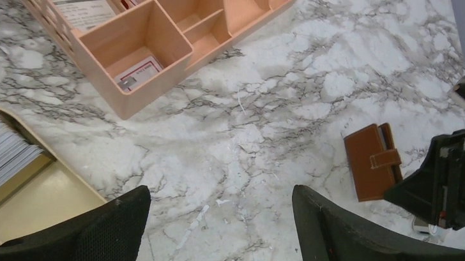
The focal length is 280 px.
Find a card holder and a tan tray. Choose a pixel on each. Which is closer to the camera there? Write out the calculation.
Card holder: at (370, 148), depth ≈ 39.8 cm
Tan tray: at (176, 29), depth ≈ 26.6 cm
Depths: 26.6 < 39.8
Closer: tan tray
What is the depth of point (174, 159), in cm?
33.8
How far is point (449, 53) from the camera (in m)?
0.60
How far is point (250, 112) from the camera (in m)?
0.39
